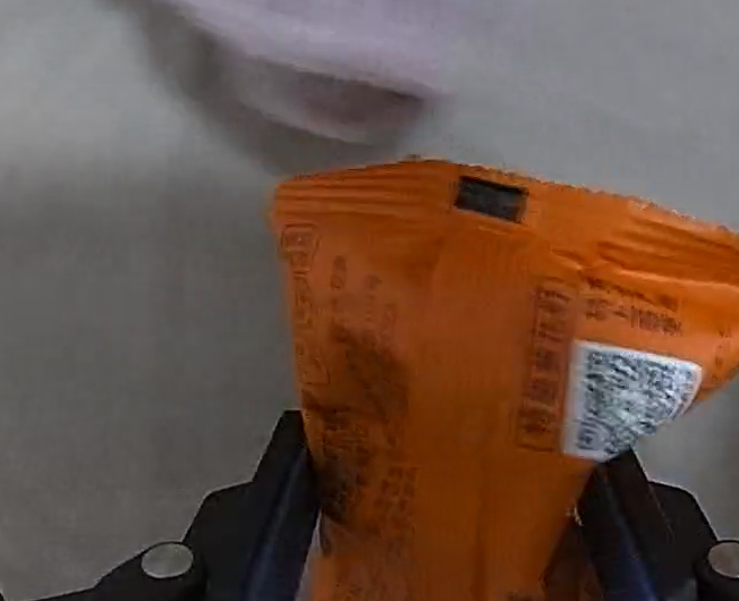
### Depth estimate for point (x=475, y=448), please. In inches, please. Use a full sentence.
The picture puts point (x=475, y=448) at a depth of 3.5 inches.

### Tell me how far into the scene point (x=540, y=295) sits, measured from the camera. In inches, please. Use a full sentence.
From the look of it, point (x=540, y=295) is 3.2 inches from the camera.

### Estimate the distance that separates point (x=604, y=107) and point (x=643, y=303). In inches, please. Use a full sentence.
The direct distance between point (x=604, y=107) and point (x=643, y=303) works out to 1.8 inches.

